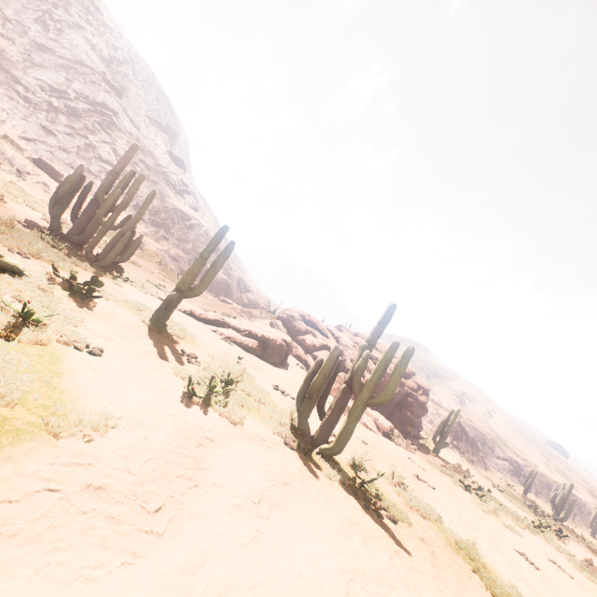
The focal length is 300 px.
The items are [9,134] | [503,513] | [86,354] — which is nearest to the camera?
[86,354]

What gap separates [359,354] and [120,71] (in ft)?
274

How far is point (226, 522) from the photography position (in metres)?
3.01

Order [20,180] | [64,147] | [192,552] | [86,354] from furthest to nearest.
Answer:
[64,147]
[20,180]
[86,354]
[192,552]

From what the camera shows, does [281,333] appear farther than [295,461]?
Yes

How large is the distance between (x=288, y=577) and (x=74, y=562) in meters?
1.87

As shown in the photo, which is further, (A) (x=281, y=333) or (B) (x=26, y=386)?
(A) (x=281, y=333)

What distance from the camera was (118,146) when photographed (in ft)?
142

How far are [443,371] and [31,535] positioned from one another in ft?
272

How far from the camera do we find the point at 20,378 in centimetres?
304

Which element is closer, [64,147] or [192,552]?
[192,552]

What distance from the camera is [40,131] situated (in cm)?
3466

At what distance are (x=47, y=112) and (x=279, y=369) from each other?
46.6 meters

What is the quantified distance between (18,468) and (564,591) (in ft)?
38.9

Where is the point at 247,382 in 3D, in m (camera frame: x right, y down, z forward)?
(-1.43, 2.38, 8.41)

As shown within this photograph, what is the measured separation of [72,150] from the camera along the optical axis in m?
36.6

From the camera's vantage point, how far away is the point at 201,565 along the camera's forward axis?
2.41 metres

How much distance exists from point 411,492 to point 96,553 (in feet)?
25.6

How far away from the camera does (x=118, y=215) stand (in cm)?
1215

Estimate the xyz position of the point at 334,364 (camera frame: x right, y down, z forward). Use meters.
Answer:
(0.83, 1.52, 6.88)

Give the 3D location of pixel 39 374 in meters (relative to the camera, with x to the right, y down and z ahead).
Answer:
(-2.98, 0.88, 3.44)

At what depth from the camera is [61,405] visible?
3.13 meters

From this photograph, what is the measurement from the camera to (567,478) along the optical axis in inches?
2189
